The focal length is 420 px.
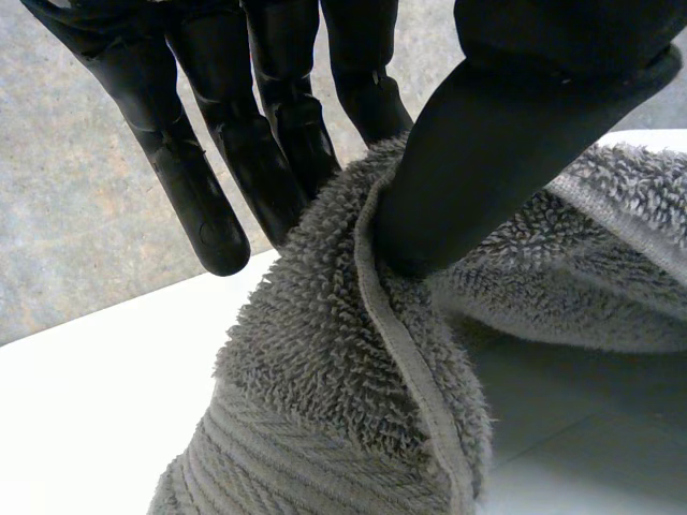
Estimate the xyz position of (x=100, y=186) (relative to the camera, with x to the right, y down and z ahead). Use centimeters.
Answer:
(-35.2, -10.8, 60.3)

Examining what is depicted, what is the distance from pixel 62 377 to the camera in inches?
18.76

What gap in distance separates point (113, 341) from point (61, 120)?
309 millimetres

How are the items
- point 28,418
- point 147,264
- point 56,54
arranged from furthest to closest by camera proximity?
point 147,264 → point 56,54 → point 28,418

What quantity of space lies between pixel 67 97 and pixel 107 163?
96 millimetres

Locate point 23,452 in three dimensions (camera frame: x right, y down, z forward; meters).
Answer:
(-0.280, 0.167, 0.364)

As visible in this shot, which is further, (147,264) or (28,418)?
(147,264)

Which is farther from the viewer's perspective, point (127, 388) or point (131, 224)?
point (131, 224)

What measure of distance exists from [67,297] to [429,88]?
2.210 feet

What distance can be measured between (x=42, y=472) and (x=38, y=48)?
1.676ft

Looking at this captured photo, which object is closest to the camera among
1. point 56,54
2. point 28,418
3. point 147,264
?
point 28,418

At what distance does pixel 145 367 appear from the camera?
44.6cm

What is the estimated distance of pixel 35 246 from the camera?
0.597 meters

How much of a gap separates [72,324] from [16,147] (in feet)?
0.844

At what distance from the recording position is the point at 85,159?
1.929 ft

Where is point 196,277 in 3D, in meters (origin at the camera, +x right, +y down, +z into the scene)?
(-0.235, 0.026, 0.670)

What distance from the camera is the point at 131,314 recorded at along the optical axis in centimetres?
59.8

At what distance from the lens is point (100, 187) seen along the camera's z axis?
60.3 centimetres

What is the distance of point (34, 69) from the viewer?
542mm

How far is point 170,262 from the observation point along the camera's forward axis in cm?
66.3

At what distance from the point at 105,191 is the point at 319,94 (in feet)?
1.157

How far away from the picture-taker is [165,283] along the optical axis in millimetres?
666
